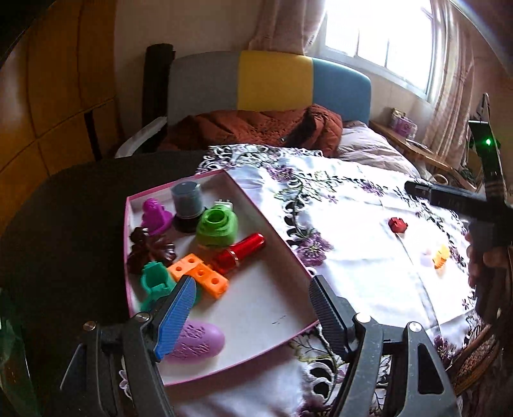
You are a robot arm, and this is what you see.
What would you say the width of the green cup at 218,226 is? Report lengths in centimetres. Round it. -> About 5 centimetres
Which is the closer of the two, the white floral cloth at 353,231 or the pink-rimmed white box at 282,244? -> The pink-rimmed white box
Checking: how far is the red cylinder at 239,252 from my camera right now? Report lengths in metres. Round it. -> About 0.23 metres
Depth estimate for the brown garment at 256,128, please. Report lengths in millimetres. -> About 733 millimetres
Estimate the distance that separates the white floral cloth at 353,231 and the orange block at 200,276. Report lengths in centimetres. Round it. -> About 25 centimetres
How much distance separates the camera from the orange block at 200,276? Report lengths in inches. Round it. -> About 8 inches
